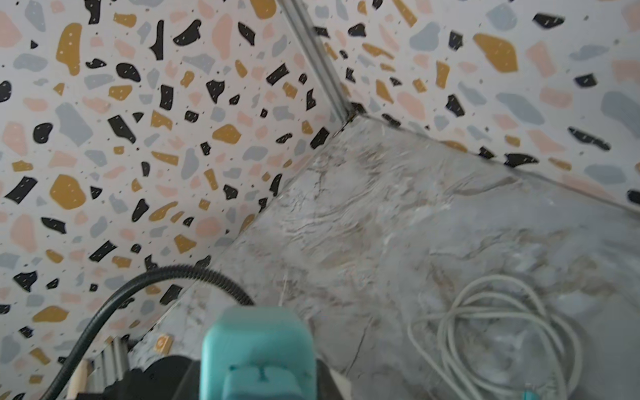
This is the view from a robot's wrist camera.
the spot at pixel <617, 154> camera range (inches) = 17.9
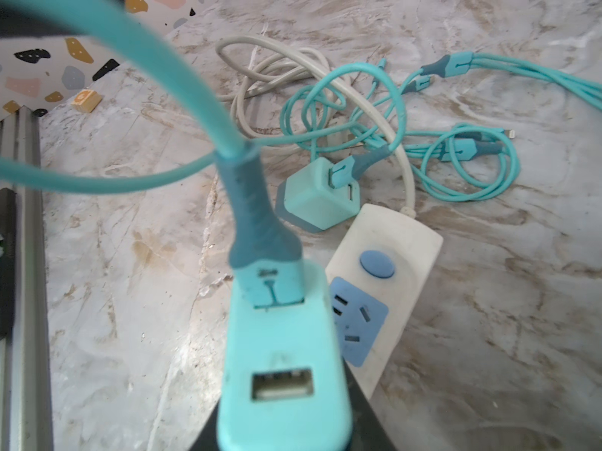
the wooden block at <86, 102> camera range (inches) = 14.1
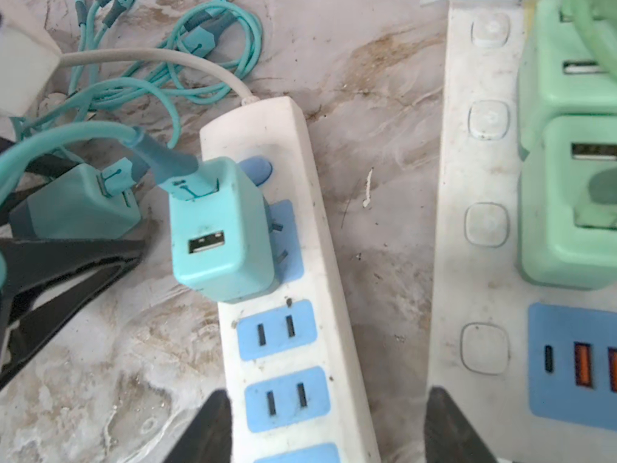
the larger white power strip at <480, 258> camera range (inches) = 6.0
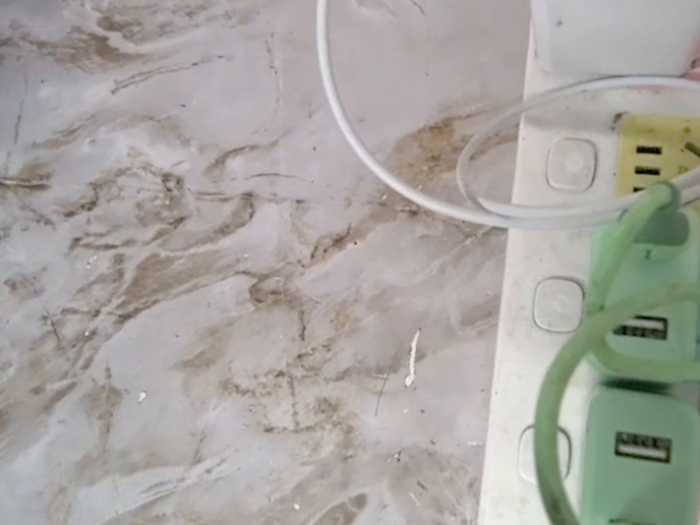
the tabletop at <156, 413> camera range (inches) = 10.9
